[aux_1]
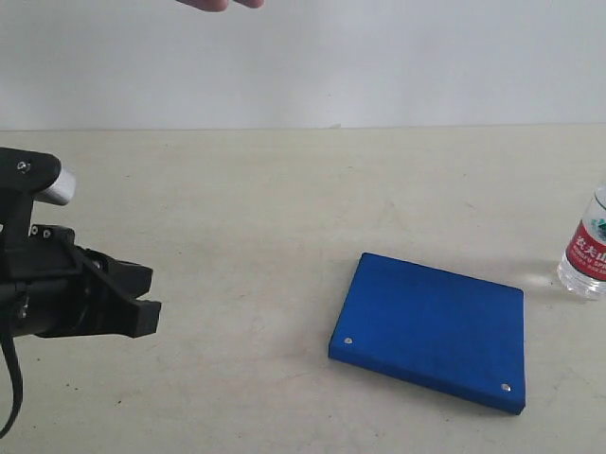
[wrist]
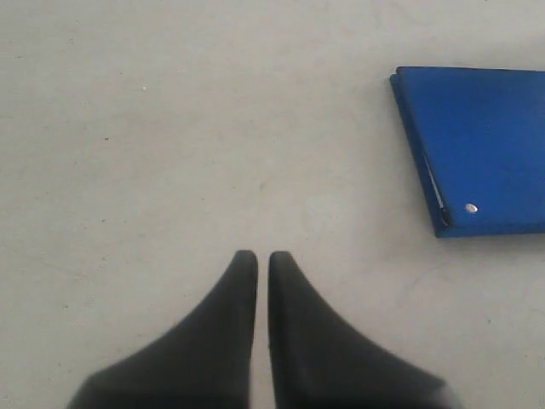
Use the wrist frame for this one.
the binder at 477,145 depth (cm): 32.5
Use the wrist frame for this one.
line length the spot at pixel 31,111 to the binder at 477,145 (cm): 33.7
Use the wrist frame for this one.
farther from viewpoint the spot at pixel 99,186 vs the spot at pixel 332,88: spot at pixel 332,88
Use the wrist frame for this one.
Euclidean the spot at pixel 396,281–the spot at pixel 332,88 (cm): 17.2
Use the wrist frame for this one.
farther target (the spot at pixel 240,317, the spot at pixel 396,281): spot at pixel 396,281
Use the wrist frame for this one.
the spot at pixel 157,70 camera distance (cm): 34.8
